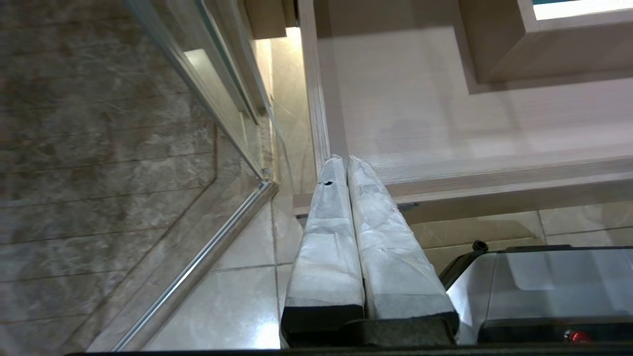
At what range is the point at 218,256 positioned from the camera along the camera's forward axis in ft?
2.150

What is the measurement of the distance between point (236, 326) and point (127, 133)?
485 mm

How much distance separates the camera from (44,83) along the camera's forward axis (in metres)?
0.759

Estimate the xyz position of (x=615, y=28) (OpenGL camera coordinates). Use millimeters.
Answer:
(357, 185, -382)

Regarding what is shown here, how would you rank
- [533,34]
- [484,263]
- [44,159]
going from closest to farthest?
1. [533,34]
2. [484,263]
3. [44,159]

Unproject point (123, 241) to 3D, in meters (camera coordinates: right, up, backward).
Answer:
(-0.393, -0.119, -0.653)

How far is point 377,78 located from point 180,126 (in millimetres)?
466

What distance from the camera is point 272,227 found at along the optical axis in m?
0.681

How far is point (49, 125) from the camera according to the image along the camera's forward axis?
729 millimetres

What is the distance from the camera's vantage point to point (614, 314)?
42.1cm

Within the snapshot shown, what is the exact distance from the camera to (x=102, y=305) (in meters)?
0.628

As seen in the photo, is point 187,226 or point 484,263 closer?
point 484,263

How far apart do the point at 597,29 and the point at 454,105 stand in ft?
0.570

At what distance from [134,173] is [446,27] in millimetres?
667

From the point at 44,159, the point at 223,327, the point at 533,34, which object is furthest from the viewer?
the point at 44,159

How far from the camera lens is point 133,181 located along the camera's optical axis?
2.252 feet

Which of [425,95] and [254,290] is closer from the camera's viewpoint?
[425,95]

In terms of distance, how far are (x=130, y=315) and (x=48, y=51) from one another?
2.196 ft

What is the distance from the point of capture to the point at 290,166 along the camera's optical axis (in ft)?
2.352

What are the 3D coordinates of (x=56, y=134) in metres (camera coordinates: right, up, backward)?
(-0.589, 0.110, -0.723)

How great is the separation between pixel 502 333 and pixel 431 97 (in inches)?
13.28

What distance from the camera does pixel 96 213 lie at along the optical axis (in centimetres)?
67.0

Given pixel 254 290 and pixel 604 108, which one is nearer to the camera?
pixel 604 108
